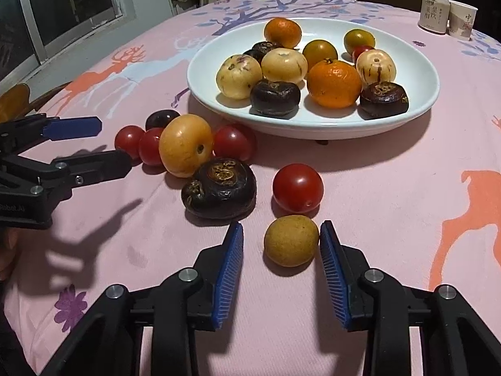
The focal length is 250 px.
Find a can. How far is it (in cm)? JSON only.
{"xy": [434, 11], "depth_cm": 38.8}
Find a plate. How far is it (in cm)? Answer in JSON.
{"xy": [420, 89], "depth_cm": 21.0}
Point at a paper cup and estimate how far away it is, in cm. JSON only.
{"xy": [461, 20], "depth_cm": 37.4}
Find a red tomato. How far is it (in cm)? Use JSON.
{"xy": [298, 188], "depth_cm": 13.9}
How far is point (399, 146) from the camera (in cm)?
18.8
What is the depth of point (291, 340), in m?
0.100
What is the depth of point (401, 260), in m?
0.124
